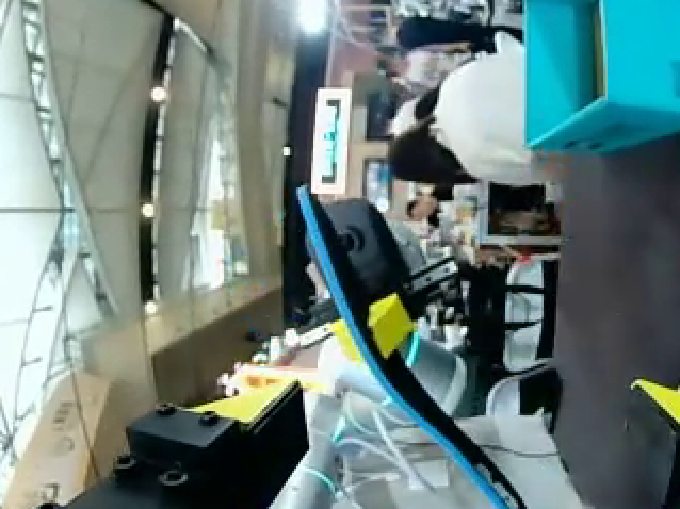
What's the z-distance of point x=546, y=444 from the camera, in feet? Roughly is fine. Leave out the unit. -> 3
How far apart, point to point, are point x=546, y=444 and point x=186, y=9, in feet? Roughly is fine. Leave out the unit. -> 23
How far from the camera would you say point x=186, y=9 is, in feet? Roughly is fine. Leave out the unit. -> 19
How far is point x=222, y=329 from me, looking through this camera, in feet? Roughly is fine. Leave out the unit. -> 23
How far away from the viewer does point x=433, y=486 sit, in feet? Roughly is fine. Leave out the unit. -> 3
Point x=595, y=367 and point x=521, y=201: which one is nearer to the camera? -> point x=595, y=367
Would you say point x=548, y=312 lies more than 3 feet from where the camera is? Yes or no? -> Yes
